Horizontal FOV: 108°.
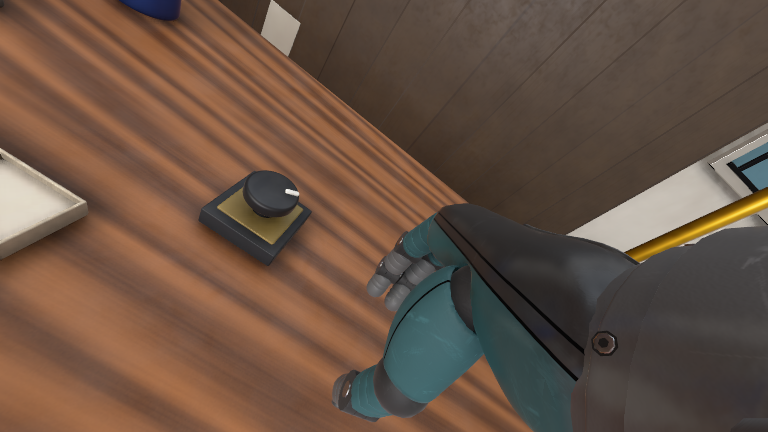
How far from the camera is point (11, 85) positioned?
0.936 feet

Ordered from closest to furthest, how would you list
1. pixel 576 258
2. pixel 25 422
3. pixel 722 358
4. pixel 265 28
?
pixel 722 358, pixel 576 258, pixel 25 422, pixel 265 28

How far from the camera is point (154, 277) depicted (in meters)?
0.259

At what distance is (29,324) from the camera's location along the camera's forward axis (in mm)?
201

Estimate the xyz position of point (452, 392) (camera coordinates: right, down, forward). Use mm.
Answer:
(91, 234, 370)

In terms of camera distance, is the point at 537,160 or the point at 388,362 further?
the point at 537,160

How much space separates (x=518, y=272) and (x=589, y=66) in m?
1.635

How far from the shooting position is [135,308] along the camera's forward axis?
23.9 cm

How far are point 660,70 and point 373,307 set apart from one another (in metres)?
1.637

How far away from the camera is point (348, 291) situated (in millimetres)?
370

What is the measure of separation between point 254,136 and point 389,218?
10.24 inches

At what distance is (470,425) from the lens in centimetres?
35.6

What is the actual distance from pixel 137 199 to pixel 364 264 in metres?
0.273

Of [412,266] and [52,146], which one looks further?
[52,146]

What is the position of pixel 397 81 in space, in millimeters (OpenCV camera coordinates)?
(73, -726, 1507)

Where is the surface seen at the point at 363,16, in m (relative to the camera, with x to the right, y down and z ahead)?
(-0.101, -0.984, 1.377)

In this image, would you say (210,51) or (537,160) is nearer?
(210,51)

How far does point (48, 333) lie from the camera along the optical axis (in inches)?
8.02

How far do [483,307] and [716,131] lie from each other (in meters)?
1.948

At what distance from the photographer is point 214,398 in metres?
0.234

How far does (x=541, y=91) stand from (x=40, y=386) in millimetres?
1698

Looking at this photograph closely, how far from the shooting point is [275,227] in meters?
0.330

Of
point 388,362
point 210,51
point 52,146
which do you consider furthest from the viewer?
point 210,51
